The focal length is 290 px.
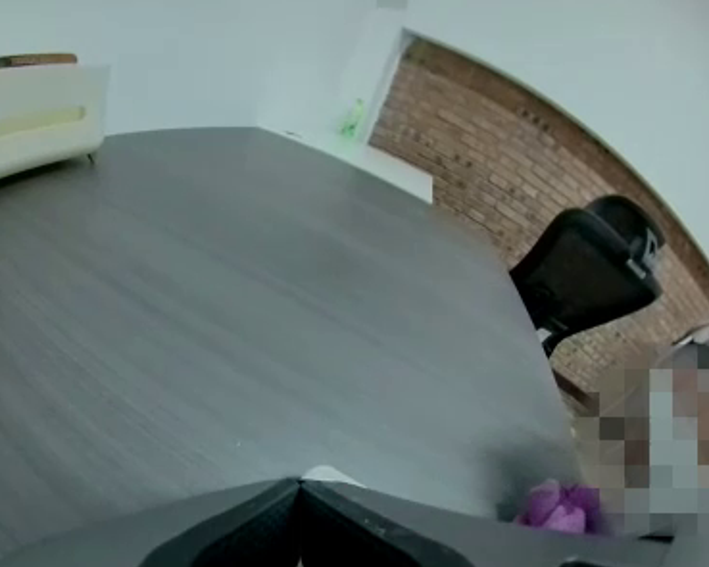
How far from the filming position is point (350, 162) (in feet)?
2.861

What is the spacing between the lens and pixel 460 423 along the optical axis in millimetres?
197

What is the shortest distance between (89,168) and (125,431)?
37.0 cm

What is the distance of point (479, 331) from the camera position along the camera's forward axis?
331 mm

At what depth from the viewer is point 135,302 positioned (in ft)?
0.504

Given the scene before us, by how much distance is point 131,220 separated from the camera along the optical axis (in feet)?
0.729

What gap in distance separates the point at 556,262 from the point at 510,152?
106.6 centimetres

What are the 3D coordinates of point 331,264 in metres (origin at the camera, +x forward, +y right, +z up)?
(0.300, -0.023, 0.020)

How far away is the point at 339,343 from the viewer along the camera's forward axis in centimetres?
20.8

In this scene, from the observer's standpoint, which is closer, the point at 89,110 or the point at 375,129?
the point at 89,110

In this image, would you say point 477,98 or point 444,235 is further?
point 477,98

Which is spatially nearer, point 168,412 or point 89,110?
point 168,412

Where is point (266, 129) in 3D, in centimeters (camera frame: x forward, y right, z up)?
(86.1, -25.7, 49.3)

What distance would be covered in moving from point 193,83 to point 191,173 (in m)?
0.363

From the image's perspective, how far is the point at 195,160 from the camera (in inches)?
16.27

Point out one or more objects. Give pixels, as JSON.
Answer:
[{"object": "remote", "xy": [323, 477]}]

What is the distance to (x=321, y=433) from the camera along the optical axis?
142 millimetres

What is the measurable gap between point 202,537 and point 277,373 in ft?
0.374
